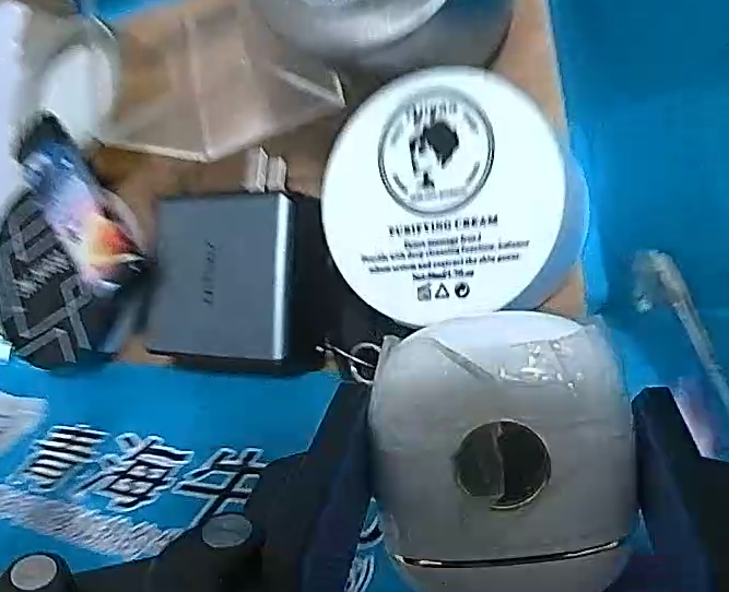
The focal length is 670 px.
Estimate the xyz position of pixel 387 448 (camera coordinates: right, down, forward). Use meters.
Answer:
(0.003, 0.024, 0.105)

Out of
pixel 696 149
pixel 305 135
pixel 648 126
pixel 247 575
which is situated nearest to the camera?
pixel 247 575

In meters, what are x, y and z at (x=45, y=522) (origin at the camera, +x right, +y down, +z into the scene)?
(-0.099, 0.069, 0.181)

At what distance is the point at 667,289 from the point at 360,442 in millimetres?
91

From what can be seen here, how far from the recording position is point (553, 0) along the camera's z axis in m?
0.19

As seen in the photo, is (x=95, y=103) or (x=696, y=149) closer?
(x=696, y=149)

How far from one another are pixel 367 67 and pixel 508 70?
0.05 metres

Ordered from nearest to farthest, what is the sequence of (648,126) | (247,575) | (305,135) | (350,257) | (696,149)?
(247,575), (696,149), (648,126), (350,257), (305,135)

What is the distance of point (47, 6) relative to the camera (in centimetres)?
25.9

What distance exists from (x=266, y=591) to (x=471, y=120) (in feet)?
0.40

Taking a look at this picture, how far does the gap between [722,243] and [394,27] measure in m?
0.09

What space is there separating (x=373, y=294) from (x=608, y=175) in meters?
0.07

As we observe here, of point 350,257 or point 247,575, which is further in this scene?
point 350,257

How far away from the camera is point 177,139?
250mm

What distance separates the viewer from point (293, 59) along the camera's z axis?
175 millimetres

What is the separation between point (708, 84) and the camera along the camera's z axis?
4.89 inches

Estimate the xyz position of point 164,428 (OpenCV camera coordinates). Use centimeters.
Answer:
(-6.8, 4.4, 21.6)

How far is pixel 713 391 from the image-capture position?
0.437 ft

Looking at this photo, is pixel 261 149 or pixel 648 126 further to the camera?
pixel 261 149

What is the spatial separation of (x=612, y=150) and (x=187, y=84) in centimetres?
16.2

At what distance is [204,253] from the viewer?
212 mm

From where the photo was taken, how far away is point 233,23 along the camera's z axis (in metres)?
0.24

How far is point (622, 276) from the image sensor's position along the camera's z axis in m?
0.17
